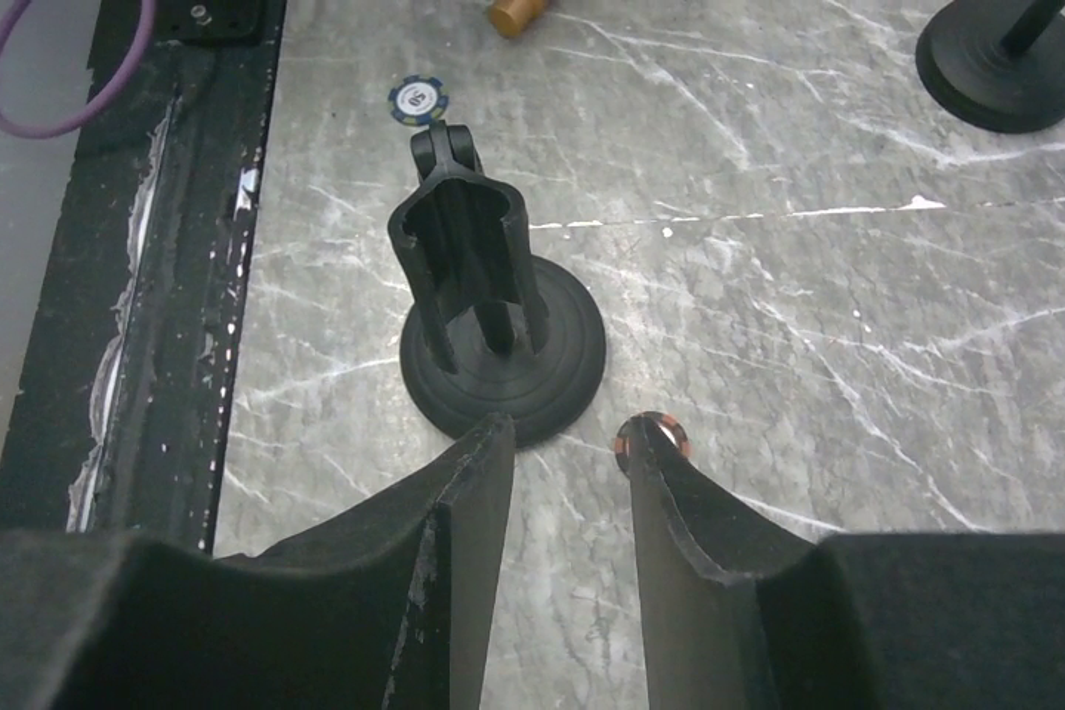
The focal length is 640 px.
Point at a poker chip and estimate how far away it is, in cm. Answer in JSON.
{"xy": [416, 96], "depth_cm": 42.7}
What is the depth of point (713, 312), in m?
0.376
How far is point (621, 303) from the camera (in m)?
0.378
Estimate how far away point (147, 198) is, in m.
0.398
